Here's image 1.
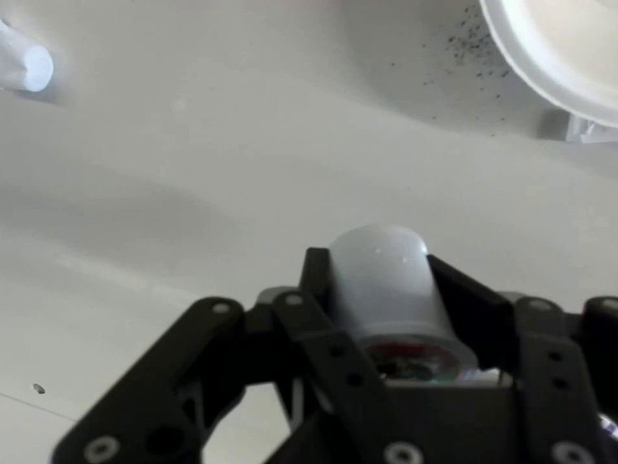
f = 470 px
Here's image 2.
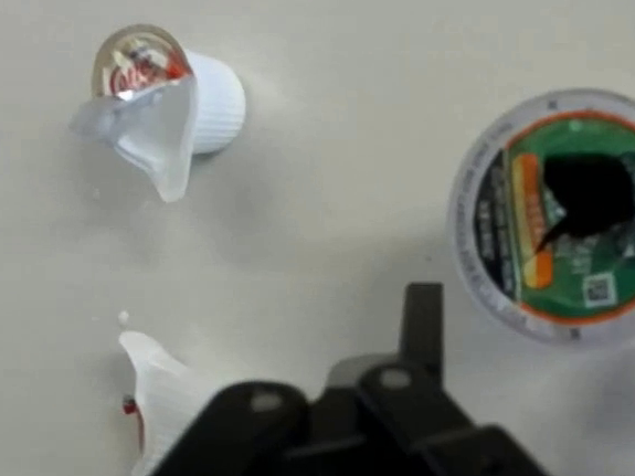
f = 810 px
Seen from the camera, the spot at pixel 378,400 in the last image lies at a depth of 5 inches.
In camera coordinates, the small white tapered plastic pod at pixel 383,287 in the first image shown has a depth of 6 inches.
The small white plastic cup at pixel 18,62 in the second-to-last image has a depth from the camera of 10 inches.
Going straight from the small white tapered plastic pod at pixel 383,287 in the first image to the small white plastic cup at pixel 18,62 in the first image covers 10 inches.
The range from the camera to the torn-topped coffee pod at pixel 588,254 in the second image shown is 6 inches.
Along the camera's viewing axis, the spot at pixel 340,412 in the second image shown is 5 inches out.
